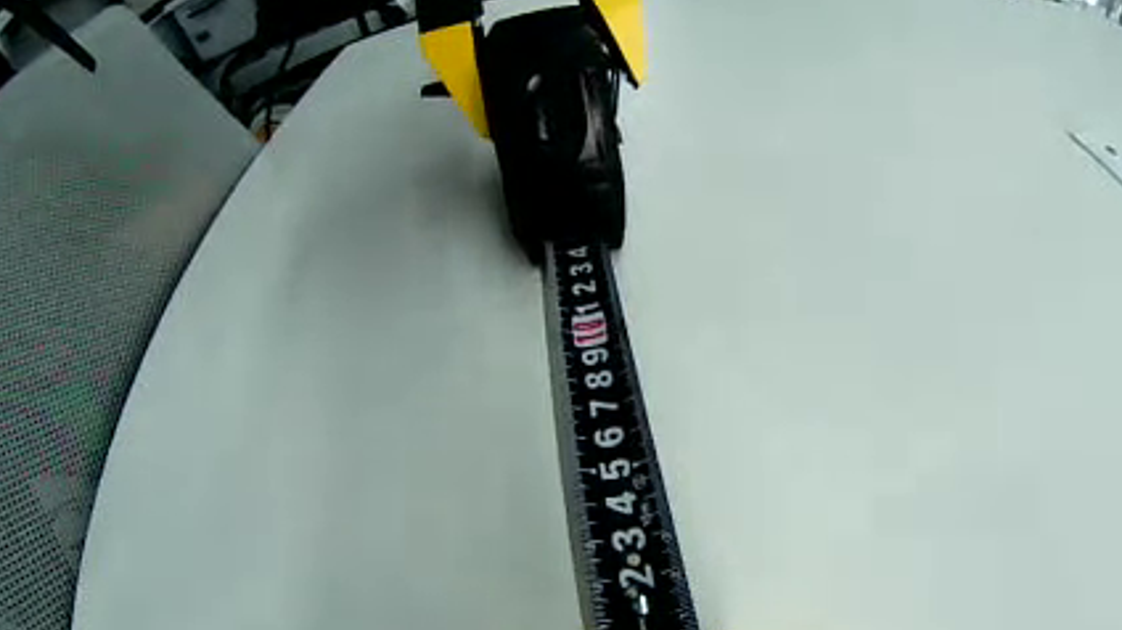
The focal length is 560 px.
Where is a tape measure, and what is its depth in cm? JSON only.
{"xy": [631, 570], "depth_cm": 12.1}
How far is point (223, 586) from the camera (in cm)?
14.1
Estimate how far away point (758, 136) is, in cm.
25.9
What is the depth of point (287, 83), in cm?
88.9
